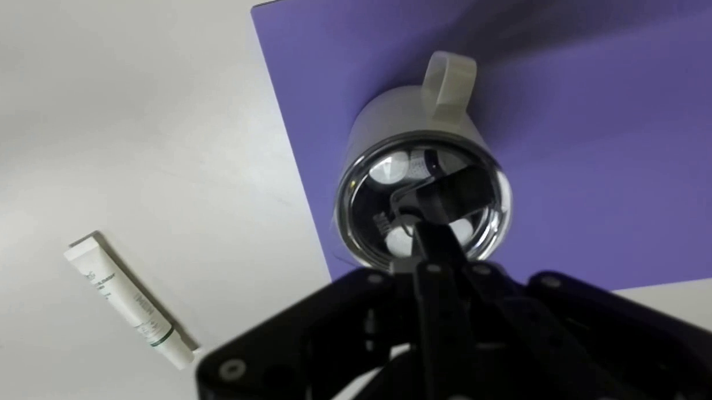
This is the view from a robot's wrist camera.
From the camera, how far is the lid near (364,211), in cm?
Close to 21.1 cm.

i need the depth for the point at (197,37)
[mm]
Approximately 269 mm.

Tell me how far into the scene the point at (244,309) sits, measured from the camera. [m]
The depth is 0.372 m.

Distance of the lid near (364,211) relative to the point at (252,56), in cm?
Roughly 13.5 cm.

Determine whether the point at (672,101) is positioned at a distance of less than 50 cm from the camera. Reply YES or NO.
YES

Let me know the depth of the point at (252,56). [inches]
It's roughly 10.7 in from the lens.

